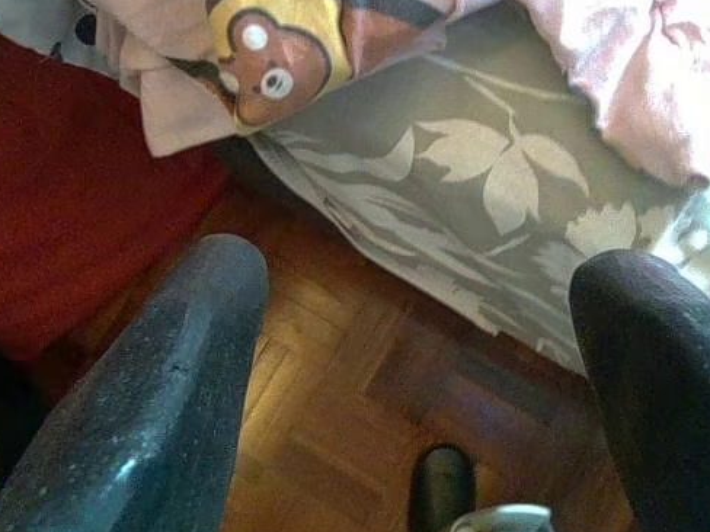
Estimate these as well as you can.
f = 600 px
How much more remote from the camera is the wood floor at 333,448 than pixel 140,13? No need to be exact. Answer: 0.41 metres
What depth would a depth sensor at the camera report for pixel 184,384? No need to be exact. Answer: 0.06 metres
Which one is farther, camera-wise: pixel 262,287 or pixel 185,359? Answer: pixel 262,287
Pixel 438,441 or pixel 77,237, farther from camera? Answer: pixel 438,441
Pixel 348,61 — depth? No need to be exact. Answer: 0.23 metres
Find the distance between pixel 184,384 and the wood floor at 333,448. No need to be exact. Answer: 0.62 metres
